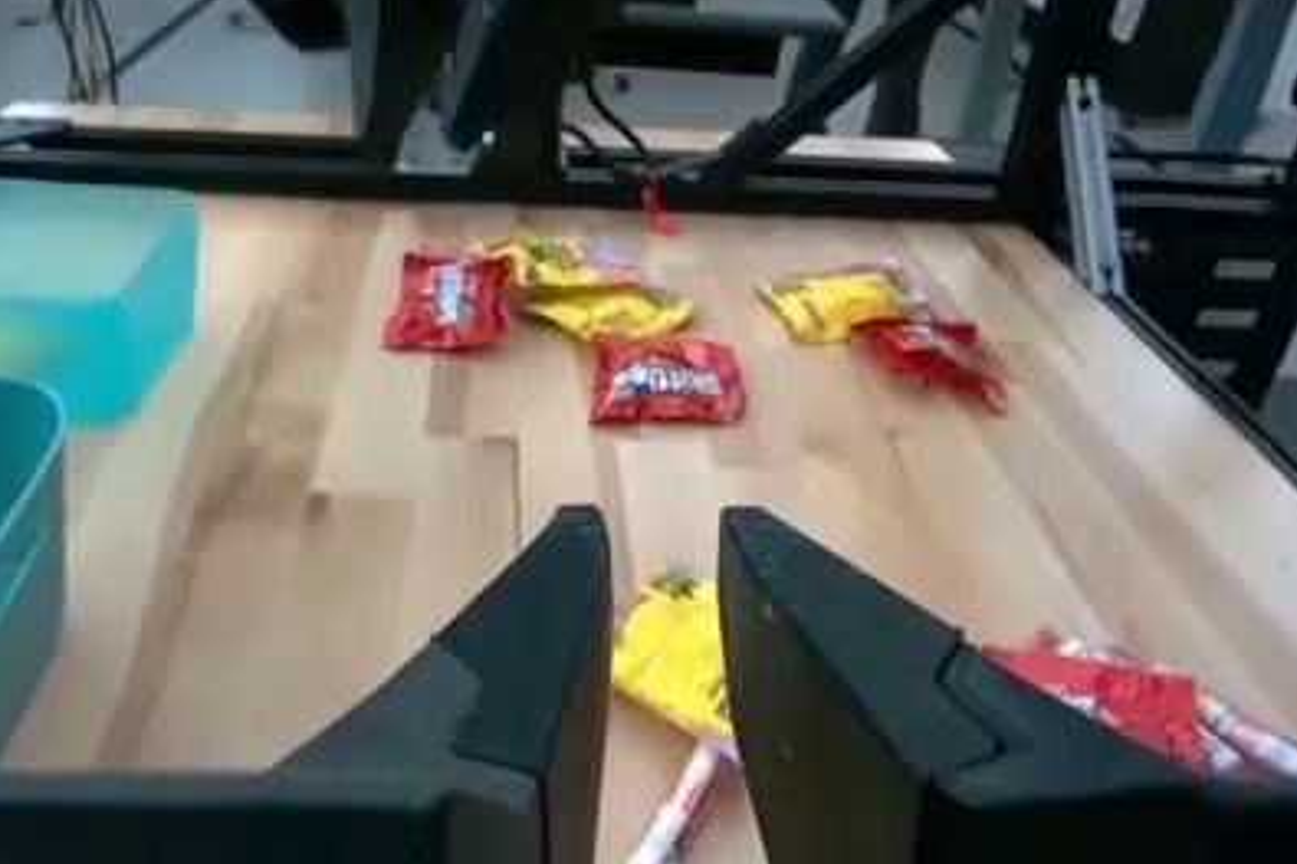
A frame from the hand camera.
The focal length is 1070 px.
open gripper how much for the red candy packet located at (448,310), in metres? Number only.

0.058

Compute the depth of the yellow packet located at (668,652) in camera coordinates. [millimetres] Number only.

352

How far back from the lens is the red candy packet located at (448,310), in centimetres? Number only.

56.1

